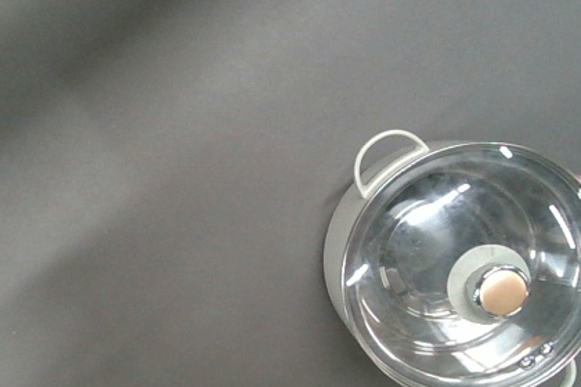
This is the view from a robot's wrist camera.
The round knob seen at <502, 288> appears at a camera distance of 42.1 cm.
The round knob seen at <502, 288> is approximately 3.9 cm in width.
